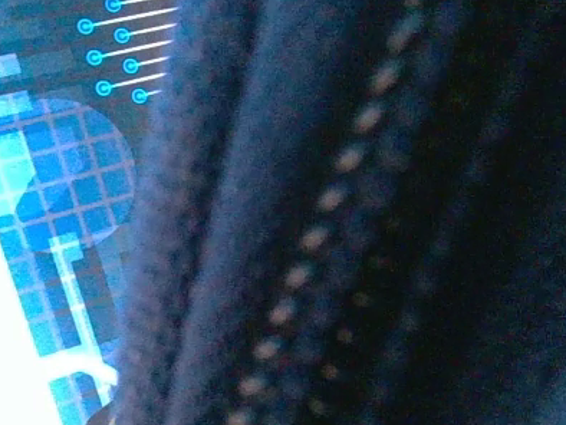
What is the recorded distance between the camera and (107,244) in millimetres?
675

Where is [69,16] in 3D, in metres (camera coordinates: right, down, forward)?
(-0.251, -0.230, 0.661)

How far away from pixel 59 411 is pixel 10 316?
0.13m

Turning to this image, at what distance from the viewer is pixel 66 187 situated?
658 millimetres

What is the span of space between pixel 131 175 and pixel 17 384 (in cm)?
28.4

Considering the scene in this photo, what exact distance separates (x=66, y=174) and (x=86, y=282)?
13.2 cm

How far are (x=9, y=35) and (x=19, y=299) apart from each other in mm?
305

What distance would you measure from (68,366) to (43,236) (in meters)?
0.16

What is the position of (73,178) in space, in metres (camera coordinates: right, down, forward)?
(-0.250, -0.040, 0.662)

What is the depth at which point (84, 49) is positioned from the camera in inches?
26.26

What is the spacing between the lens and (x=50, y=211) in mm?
651

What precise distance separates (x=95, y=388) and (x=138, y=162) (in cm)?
28.4

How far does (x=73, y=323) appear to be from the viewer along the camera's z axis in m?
0.66

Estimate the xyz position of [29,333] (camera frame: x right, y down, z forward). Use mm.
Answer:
(-302, 144, 639)

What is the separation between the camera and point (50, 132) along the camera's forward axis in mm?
653

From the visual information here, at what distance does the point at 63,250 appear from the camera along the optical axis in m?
0.66

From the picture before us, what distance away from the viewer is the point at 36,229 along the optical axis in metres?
0.65

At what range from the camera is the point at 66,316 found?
0.66 m
